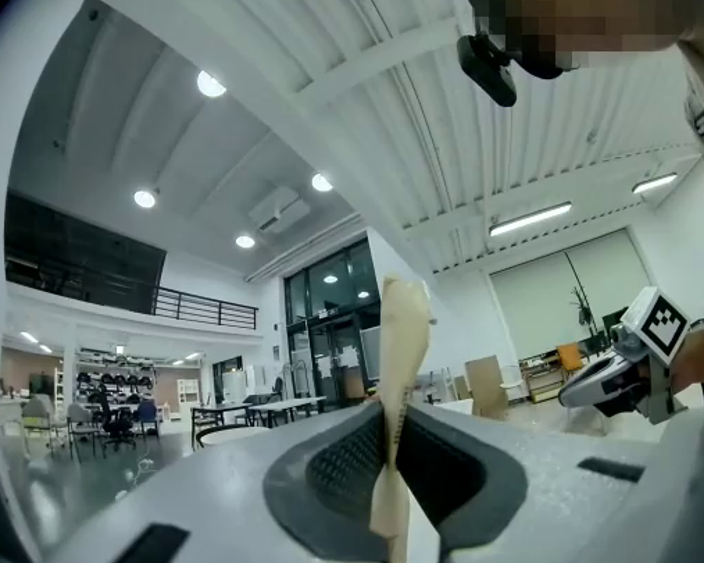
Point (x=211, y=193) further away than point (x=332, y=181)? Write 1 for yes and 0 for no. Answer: 1
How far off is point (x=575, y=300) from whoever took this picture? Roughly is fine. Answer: Looks like 2.8 metres.
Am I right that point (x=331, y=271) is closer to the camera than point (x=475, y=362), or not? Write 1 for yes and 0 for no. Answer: 0
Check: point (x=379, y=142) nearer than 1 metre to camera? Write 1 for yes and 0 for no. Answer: 0
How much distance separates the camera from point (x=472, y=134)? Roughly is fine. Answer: That's 1.5 metres.
